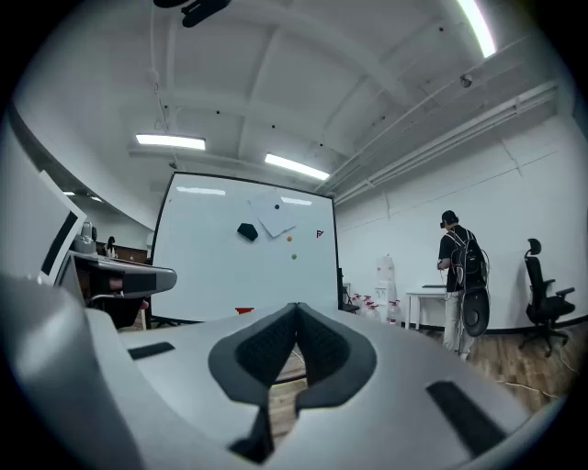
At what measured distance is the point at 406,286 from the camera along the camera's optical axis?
208.6 cm

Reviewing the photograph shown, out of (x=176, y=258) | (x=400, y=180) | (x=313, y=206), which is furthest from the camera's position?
(x=400, y=180)

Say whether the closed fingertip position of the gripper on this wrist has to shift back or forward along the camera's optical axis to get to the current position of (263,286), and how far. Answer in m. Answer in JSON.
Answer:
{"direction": "forward", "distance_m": 0.678}

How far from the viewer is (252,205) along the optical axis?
0.872 metres

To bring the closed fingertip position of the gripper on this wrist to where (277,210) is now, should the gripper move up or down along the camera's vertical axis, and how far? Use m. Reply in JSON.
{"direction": "up", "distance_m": 0.216}

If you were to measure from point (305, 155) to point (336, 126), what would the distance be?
1.014m

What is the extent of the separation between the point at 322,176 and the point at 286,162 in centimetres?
78.6

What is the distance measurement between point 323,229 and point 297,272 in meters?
0.377

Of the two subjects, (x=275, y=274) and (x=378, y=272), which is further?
(x=378, y=272)

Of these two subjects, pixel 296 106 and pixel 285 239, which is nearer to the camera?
pixel 285 239

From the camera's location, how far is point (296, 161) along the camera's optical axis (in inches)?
88.03

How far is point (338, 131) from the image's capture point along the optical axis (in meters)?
2.438

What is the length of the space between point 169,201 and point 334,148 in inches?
125.29

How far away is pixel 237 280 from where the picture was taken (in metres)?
0.740

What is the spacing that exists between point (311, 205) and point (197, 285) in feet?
3.042

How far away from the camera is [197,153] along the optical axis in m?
2.661

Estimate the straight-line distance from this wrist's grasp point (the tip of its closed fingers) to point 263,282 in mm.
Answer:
747

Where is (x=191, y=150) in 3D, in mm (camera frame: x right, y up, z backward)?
(-2473, 2009, -2532)

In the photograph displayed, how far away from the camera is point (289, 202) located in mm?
981

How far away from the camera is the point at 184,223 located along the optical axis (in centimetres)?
69.1

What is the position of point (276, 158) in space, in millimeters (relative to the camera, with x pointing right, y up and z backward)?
(-329, 1263, -2115)

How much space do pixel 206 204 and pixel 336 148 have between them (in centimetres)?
305.9

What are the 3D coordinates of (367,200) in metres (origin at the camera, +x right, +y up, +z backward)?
(1.777, 0.846, -3.167)

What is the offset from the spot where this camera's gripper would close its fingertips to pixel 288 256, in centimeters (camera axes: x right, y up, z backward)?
(-3.9, -8.8, -78.0)

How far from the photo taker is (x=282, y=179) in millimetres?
3709

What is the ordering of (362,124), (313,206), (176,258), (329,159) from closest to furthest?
(176,258), (313,206), (362,124), (329,159)

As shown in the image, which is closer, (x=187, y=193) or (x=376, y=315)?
(x=187, y=193)
